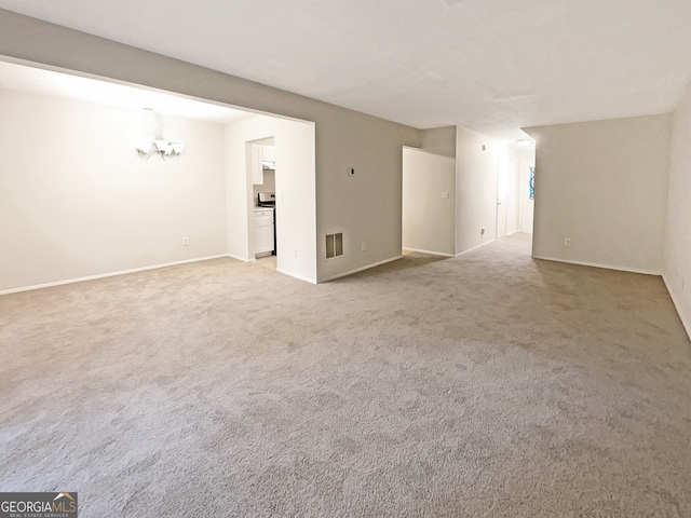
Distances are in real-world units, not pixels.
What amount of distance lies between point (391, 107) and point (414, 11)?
2.79m

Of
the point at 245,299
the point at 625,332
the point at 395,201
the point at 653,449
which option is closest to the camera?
the point at 653,449

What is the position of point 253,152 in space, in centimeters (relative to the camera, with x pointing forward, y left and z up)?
(658, 166, 191)

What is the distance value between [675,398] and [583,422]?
0.76m

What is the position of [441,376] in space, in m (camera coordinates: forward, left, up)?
(2.62, -0.68, -0.84)

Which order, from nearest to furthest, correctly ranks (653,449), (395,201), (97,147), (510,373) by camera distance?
1. (653,449)
2. (510,373)
3. (97,147)
4. (395,201)

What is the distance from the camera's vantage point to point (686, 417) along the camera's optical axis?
212cm

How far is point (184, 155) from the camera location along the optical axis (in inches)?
249

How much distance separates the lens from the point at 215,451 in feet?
6.17

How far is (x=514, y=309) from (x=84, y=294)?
5233 mm

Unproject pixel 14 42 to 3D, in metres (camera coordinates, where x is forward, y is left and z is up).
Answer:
(2.48, 2.24, 1.46)

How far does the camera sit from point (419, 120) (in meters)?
6.14

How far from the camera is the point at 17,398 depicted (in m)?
2.35

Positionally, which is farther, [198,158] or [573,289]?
[198,158]

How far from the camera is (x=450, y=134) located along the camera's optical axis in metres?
6.70

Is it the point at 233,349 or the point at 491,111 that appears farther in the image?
the point at 491,111

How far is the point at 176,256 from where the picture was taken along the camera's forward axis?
6.43m

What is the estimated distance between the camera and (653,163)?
5.50 meters

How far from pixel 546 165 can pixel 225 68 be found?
5.64 meters

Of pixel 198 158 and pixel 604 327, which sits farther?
pixel 198 158

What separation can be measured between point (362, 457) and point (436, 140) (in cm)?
619

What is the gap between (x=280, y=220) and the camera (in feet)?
18.7

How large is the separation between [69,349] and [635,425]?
408cm
